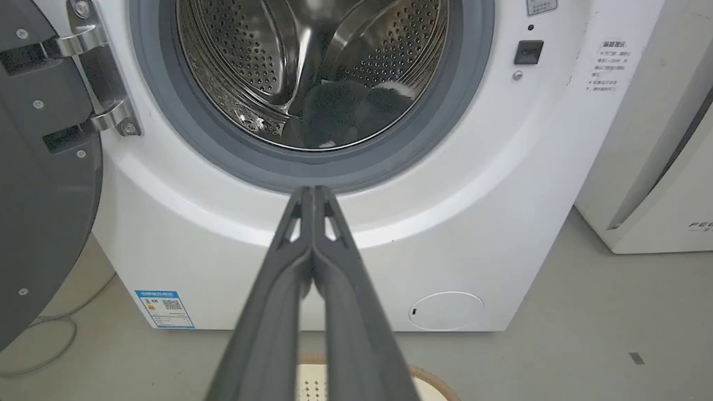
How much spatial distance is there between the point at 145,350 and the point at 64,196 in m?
0.405

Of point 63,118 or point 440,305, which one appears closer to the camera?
point 63,118

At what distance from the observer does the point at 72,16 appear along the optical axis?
0.272 meters

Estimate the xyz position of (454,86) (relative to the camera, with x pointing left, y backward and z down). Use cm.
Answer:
(-9.8, -34.5, -11.4)

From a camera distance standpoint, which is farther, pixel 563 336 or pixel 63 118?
pixel 563 336

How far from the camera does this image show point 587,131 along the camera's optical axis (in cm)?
36.4

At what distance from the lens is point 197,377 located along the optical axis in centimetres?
55.7

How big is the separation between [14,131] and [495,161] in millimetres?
470

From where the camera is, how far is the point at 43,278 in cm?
32.2

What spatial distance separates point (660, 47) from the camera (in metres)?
0.600

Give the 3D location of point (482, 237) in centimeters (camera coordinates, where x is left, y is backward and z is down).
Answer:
(-15.9, -45.5, 4.6)

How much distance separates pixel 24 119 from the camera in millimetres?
251

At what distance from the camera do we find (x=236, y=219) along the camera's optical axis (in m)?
0.446

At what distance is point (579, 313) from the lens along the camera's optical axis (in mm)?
676

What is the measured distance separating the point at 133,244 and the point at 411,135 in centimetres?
39.9

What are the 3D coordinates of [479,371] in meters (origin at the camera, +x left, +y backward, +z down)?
(-0.196, -0.586, 0.277)

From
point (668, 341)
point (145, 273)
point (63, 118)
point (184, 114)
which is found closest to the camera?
point (63, 118)

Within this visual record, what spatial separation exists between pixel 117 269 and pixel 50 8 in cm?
36.6

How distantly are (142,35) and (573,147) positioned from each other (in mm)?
451

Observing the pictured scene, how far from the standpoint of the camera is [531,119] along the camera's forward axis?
0.368 meters

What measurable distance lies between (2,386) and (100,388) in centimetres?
18.8

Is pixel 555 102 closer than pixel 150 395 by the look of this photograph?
Yes

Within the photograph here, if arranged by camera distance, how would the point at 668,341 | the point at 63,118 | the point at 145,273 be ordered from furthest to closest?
the point at 668,341 → the point at 145,273 → the point at 63,118
